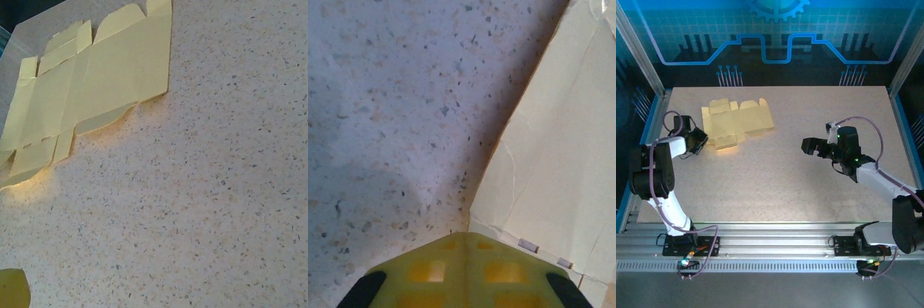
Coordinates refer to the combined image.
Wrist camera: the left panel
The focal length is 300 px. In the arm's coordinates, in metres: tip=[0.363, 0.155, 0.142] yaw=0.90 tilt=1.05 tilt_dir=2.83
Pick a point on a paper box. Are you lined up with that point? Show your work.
Paper box: at (102, 80)
Going straight down, the gripper lands at: (284, 306)
Gap right in the image ≈ -0.190 m
Gap up in the image ≈ 0.287 m
Image right, in the arm's axes = (cos(yaw), sin(yaw)) = (cos(0.90), sin(0.90)) = (0.622, 0.783)
Image up, in the arm's axes = (-sin(yaw), cos(yaw)) = (-0.783, 0.622)
Move = gap right × image right + gap up × image up = -0.190 × (0.622, 0.783) + 0.287 × (-0.783, 0.622) = (-0.343, 0.030) m
Goal = tip + move = (0.363, 0.155) + (-0.343, 0.030) = (0.020, 0.185) m
Distance to move = √((-0.343)² + 0.030²) = 0.344 m
Lined up (within 0.02 m)? 0.344 ≥ 0.02, so no
